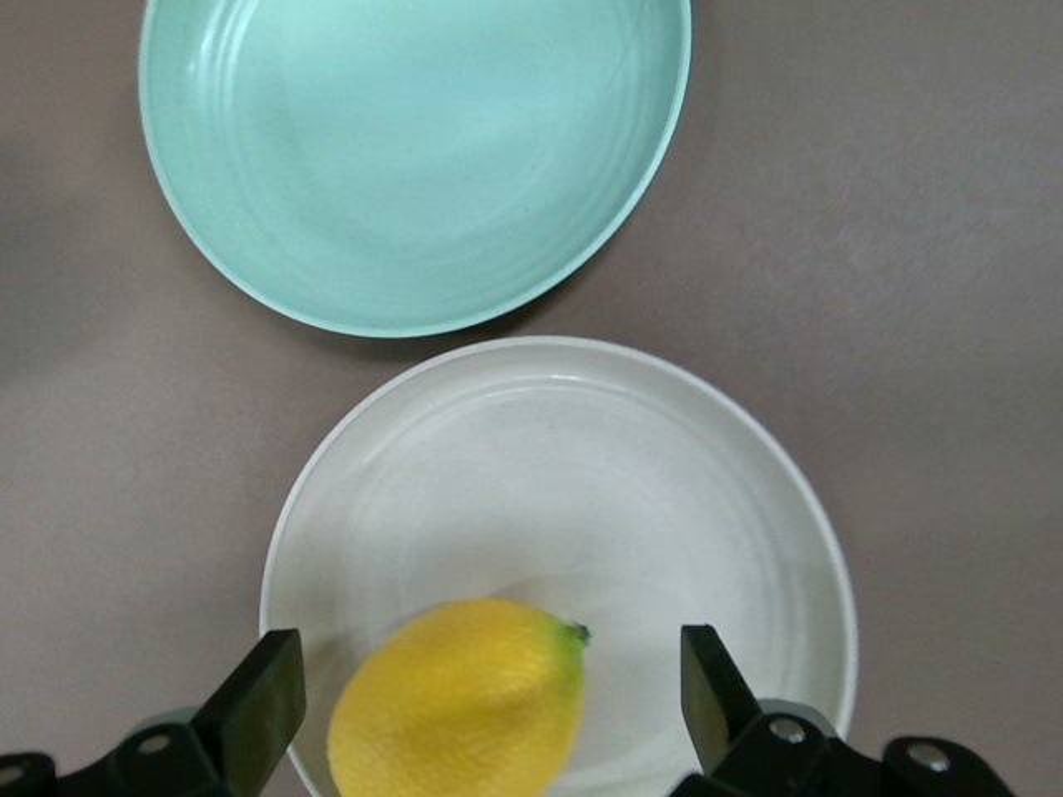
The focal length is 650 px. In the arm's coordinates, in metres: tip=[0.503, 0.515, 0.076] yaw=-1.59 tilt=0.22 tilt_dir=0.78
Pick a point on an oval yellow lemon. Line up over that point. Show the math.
Oval yellow lemon: pixel (462, 706)
Spot straight below the gripper: (518, 597)
Offset right in the picture ≈ -0.012 m
Offset up in the picture ≈ -0.023 m
Picture right, in the arm's axes = (cos(yaw), sin(yaw)) = (cos(-1.59), sin(-1.59)) = (-0.019, -1.000)
Picture up, in the arm's axes = (-sin(yaw), cos(yaw)) = (1.000, -0.019)
Move = offset right · picture right + offset up · picture up = -0.012 · (-0.019, -1.000) + (-0.023) · (1.000, -0.019) = (-0.023, 0.012) m
New position = tip + move = (0.503, 0.515) + (-0.023, 0.012) = (0.480, 0.527) m
Distance to move = √((-0.023)² + 0.012²) = 0.026 m
Lined up before the move (within 0.02 m)? 0.026 ≥ 0.02, so no
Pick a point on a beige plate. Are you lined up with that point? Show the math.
Beige plate: pixel (565, 467)
Spot straight below the gripper: (518, 597)
Offset right in the picture ≈ 0.012 m
Offset up in the picture ≈ 0.038 m
Picture right, in the arm's axes = (cos(yaw), sin(yaw)) = (cos(-1.59), sin(-1.59)) = (-0.019, -1.000)
Picture up, in the arm's axes = (-sin(yaw), cos(yaw)) = (1.000, -0.019)
Move = offset right · picture right + offset up · picture up = 0.012 · (-0.019, -1.000) + 0.038 · (1.000, -0.019) = (0.038, -0.013) m
New position = tip + move = (0.503, 0.515) + (0.038, -0.013) = (0.541, 0.502) m
Distance to move = √(0.038² + (-0.013)²) = 0.040 m
Lined up (within 0.02 m)? 0.040 ≥ 0.02, so no
